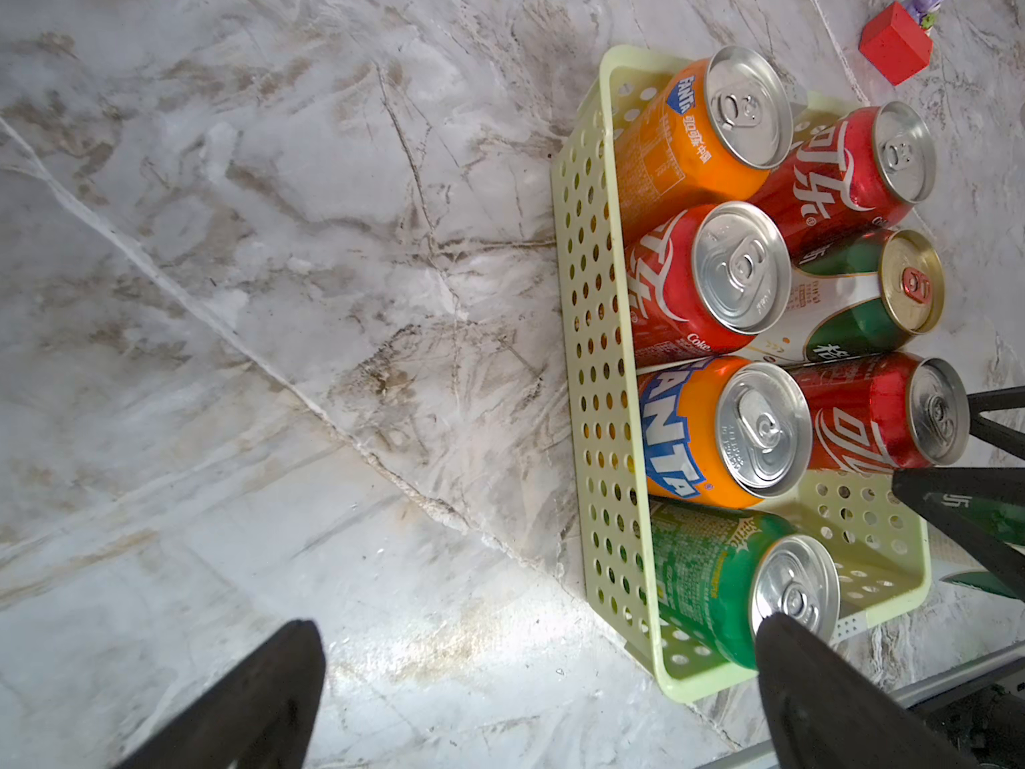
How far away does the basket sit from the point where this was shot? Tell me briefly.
Roughly 31.9 cm.

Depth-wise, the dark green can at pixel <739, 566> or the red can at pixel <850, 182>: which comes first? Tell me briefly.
The dark green can sits closer.

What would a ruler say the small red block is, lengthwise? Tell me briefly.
around 6.4 cm

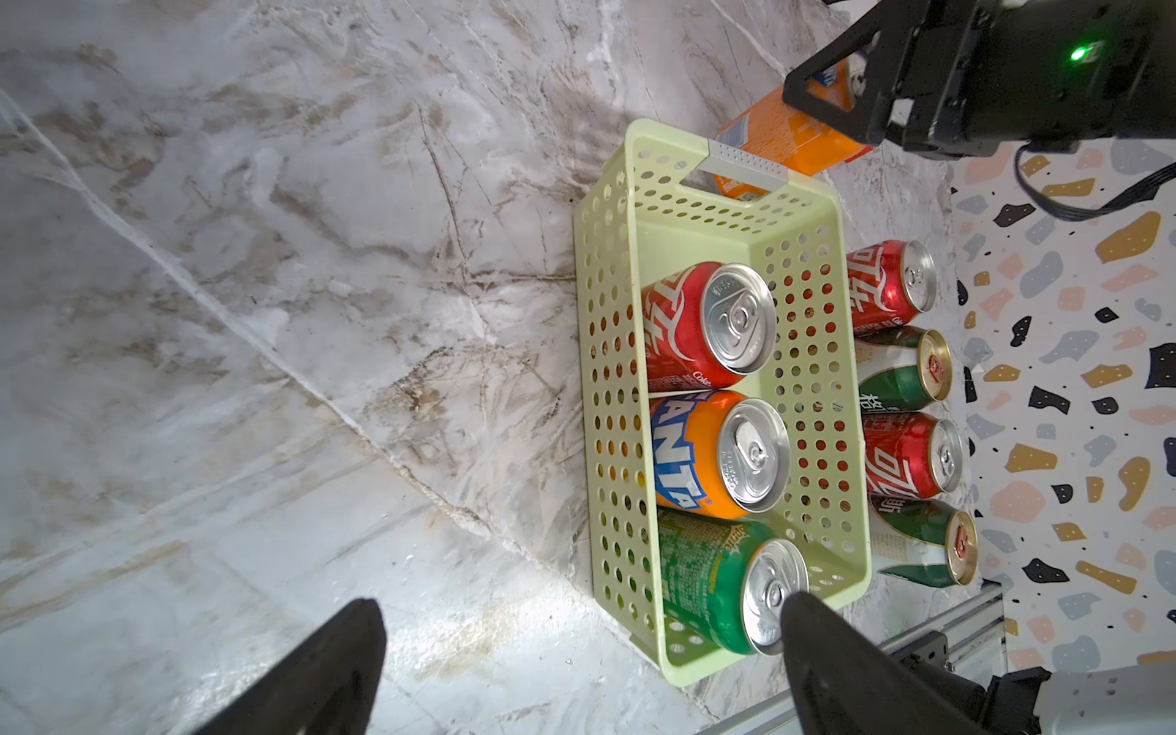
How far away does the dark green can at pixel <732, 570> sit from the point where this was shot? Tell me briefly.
Roughly 20.7 cm.

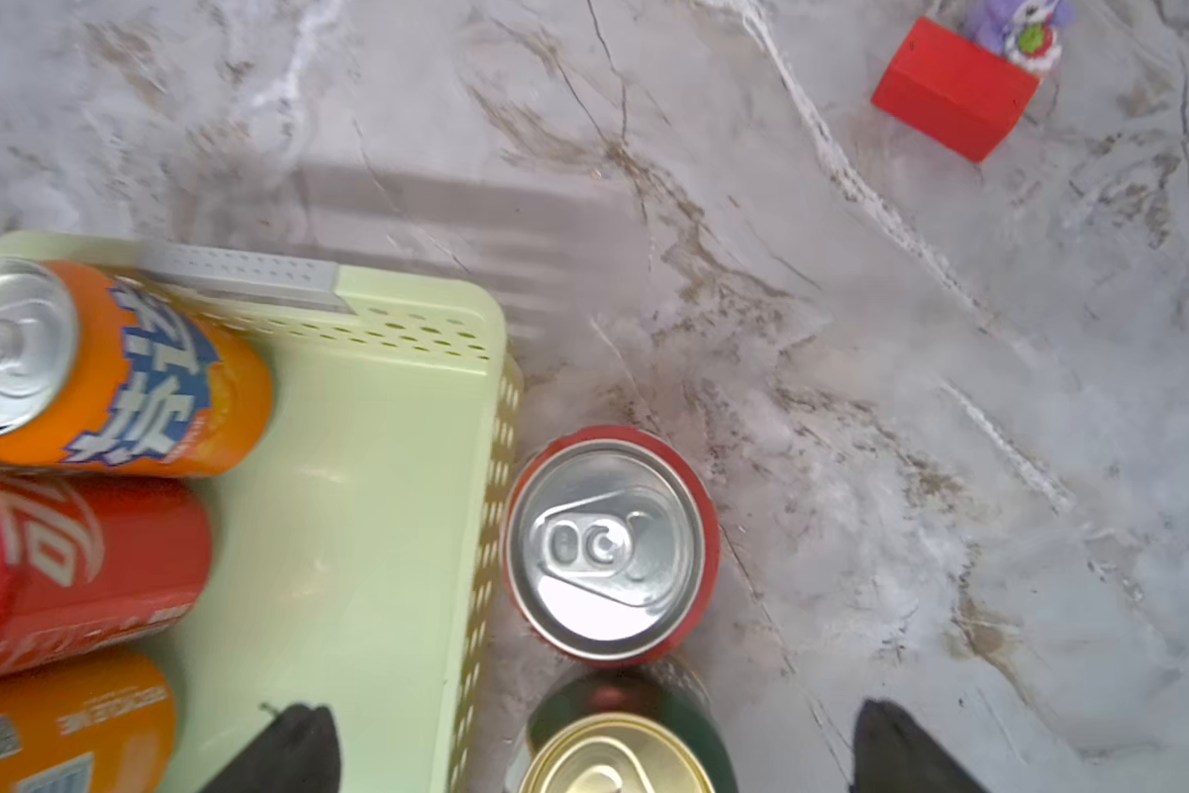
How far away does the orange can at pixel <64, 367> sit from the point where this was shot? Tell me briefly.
Roughly 20.5 cm.

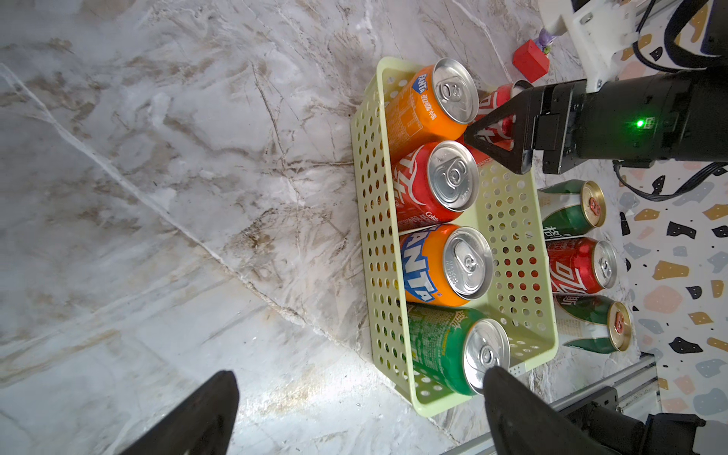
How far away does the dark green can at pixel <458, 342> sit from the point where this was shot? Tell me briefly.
Roughly 19.3 cm.

